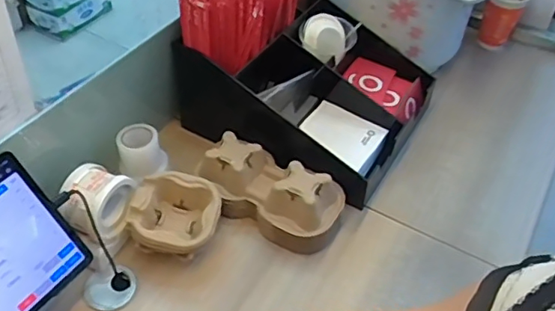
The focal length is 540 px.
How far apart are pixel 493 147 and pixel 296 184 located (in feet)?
1.240

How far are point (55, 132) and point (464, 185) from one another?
60.5cm

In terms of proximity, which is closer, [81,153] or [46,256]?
[46,256]

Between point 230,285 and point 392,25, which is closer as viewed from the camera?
point 230,285

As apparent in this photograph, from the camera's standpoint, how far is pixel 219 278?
2.353ft

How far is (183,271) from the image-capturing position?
2.364 ft

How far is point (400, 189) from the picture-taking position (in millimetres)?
787

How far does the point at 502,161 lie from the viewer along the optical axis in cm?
88.6

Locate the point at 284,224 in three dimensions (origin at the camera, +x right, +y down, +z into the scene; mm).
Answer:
(10, 92, 719)

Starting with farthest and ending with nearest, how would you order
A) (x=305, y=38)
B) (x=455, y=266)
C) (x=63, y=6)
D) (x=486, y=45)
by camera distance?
(x=63, y=6) > (x=486, y=45) > (x=305, y=38) > (x=455, y=266)

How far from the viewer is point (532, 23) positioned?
1.071m

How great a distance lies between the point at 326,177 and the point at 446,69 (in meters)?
0.384

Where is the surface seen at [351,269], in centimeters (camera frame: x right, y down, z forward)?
(9.5, 14.7, 70.6)

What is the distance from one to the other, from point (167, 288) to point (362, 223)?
0.279m

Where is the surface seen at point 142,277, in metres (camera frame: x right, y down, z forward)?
(-0.176, 0.159, 0.701)

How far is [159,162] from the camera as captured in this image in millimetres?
754

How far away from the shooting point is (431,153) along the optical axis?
851 mm

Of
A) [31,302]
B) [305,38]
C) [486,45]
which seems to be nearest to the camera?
[31,302]

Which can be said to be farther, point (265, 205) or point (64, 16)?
point (64, 16)

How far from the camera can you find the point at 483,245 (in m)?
0.753

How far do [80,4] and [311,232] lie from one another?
2253 millimetres

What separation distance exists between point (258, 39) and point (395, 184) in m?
0.287

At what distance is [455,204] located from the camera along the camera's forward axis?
80.3 centimetres
